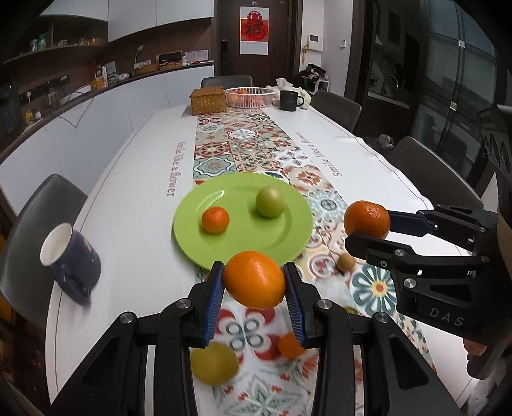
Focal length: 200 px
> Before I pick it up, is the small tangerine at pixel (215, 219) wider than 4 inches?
No.
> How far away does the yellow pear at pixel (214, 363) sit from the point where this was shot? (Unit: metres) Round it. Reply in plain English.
Measured from the camera, the yellow pear at pixel (214, 363) is 0.14 metres away.
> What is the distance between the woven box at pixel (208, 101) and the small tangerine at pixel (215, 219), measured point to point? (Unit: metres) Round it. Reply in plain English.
Between the woven box at pixel (208, 101) and the small tangerine at pixel (215, 219), the distance is 0.70 metres.
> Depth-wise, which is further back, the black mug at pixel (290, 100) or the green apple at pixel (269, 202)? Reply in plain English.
Between the black mug at pixel (290, 100) and the green apple at pixel (269, 202), the more distant from the lens is the black mug.
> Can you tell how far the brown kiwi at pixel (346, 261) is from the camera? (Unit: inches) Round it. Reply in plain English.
The brown kiwi at pixel (346, 261) sits 10 inches from the camera.
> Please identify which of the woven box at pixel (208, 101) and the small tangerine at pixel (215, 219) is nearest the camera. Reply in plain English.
Of the woven box at pixel (208, 101) and the small tangerine at pixel (215, 219), the shallower in depth is the small tangerine.
